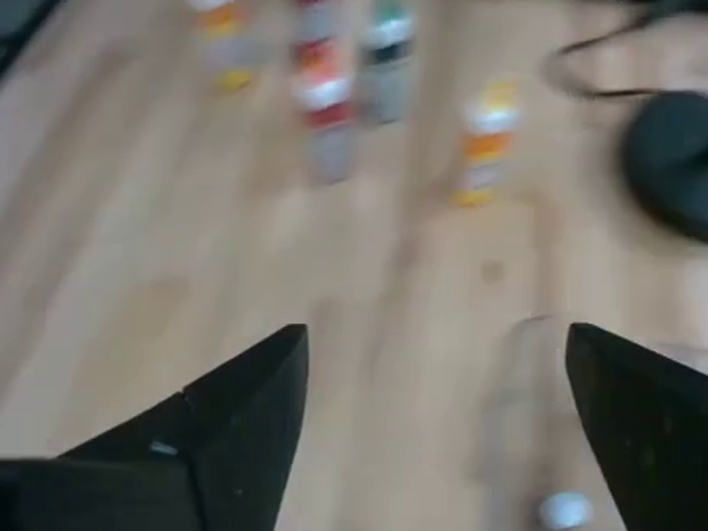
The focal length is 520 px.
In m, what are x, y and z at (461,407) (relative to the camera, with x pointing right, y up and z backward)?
(0.072, -0.094, -0.340)

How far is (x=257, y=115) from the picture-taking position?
0.465 metres

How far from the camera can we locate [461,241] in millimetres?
402

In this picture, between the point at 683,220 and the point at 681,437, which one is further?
the point at 683,220

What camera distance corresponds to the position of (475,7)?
540mm

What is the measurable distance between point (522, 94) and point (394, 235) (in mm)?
201

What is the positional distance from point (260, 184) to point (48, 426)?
0.728ft

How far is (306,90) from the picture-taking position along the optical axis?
353 mm

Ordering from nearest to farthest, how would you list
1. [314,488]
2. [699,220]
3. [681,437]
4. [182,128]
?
[681,437] < [314,488] < [699,220] < [182,128]

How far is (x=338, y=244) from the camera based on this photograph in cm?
40.2

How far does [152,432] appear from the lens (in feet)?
0.218

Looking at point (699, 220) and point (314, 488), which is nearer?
point (314, 488)

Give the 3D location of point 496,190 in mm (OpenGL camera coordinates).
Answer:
(120, 63, -425)

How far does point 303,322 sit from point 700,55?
0.491 meters

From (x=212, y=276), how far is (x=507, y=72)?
1.101 ft

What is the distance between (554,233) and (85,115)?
41.0 cm

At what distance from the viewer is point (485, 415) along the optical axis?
0.338 meters

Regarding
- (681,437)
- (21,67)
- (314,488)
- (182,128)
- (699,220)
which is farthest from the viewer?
(21,67)

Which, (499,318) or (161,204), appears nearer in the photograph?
(499,318)

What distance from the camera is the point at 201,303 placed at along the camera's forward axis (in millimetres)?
379

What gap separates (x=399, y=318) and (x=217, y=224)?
0.159 m

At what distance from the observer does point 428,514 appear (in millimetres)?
310

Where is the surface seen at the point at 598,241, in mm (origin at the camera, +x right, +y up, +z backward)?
(197, 19, -400)
